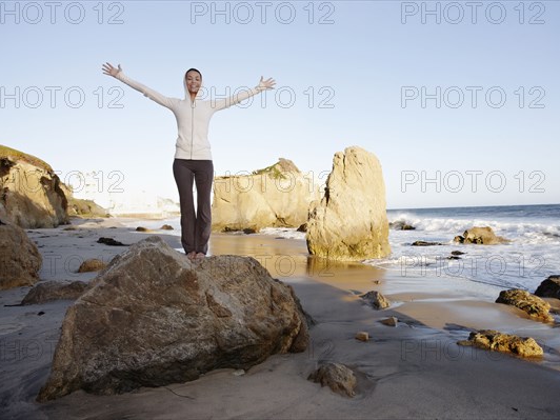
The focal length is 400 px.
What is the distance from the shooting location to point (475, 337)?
4.31 meters

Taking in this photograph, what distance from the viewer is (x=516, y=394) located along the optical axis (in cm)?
307

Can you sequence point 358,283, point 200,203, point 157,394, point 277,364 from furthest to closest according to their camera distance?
point 358,283 > point 200,203 > point 277,364 > point 157,394

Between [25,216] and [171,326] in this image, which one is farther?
[25,216]

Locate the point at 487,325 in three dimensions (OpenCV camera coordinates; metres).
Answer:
(2.72, 1.52, 5.15)

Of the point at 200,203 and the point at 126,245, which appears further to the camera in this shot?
the point at 126,245

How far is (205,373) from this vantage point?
3.45 m

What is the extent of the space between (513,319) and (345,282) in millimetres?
3443

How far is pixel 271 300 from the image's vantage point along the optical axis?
3953mm

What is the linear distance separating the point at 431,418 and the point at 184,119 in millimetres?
3849

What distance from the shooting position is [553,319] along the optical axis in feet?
17.8

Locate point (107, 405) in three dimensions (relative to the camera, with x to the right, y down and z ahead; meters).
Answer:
(-1.24, 1.41, 2.94)

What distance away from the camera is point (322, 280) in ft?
28.0

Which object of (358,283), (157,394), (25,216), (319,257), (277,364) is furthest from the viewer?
(25,216)

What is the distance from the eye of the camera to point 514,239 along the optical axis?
739 inches

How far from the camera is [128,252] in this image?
358 centimetres

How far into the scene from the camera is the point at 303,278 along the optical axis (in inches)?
344

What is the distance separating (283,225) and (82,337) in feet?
95.8

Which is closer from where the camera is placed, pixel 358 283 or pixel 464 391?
pixel 464 391

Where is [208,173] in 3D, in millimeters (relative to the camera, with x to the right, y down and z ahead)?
(-832, -432, 4739)

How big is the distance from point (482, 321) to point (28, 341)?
546 cm

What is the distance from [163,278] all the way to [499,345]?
3417 millimetres

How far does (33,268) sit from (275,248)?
9.44m
